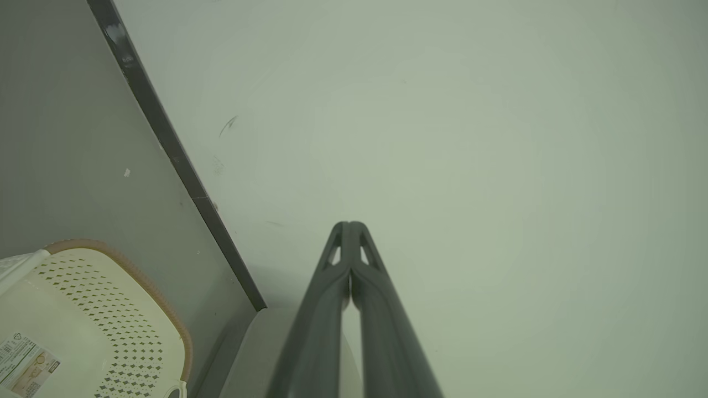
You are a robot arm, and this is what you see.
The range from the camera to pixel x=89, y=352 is 374 mm.
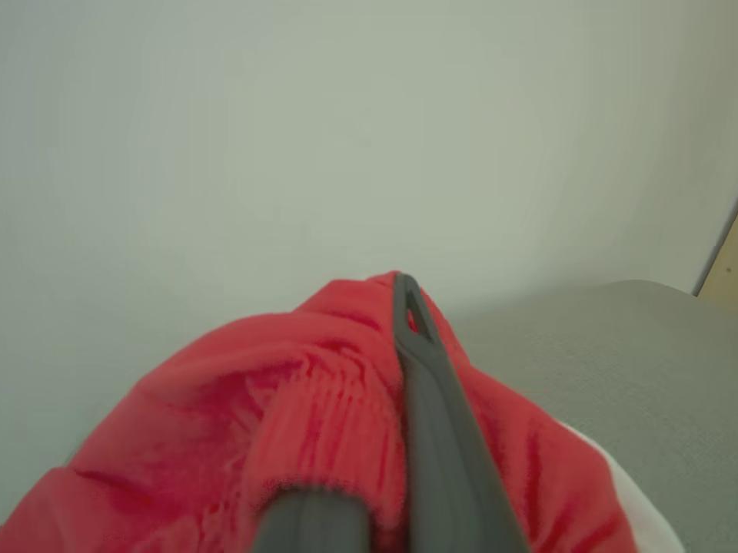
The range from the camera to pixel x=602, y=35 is 482 mm.
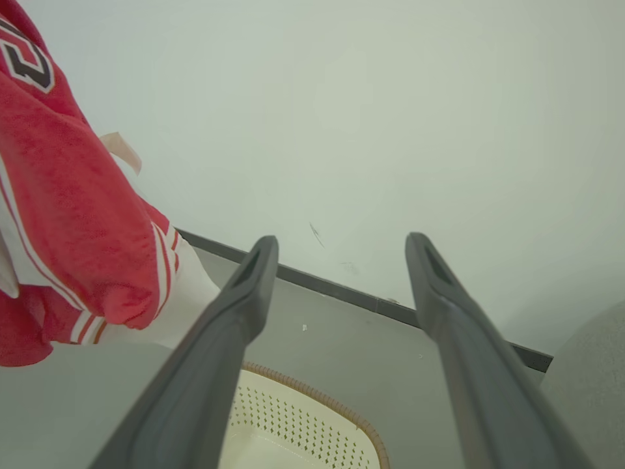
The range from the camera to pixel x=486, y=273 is 537 mm.
